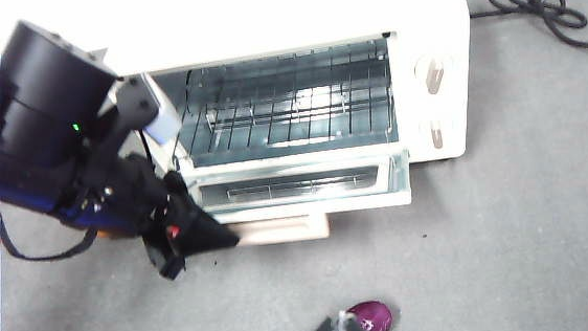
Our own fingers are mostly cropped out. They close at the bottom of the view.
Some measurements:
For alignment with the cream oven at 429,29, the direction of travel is right.
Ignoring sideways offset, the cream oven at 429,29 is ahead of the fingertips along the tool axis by 13 in.
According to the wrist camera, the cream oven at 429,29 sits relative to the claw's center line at 4 in up.
